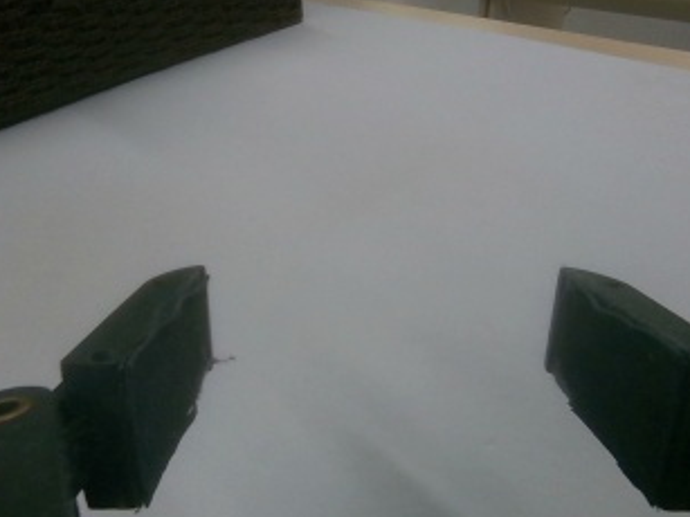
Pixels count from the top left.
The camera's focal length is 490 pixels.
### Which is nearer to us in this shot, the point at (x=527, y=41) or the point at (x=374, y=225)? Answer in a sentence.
Of the point at (x=527, y=41) and the point at (x=374, y=225), nearest the camera position is the point at (x=374, y=225).

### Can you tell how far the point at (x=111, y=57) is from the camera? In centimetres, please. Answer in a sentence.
In camera coordinates, the point at (x=111, y=57) has a depth of 40 cm.

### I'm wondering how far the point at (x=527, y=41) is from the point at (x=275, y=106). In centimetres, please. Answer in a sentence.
From the point at (x=275, y=106) to the point at (x=527, y=41) it is 22 cm.

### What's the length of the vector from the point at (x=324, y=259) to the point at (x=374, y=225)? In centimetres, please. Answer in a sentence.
Going straight from the point at (x=324, y=259) to the point at (x=374, y=225) covers 3 cm.

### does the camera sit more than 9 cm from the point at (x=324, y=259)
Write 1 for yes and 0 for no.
1

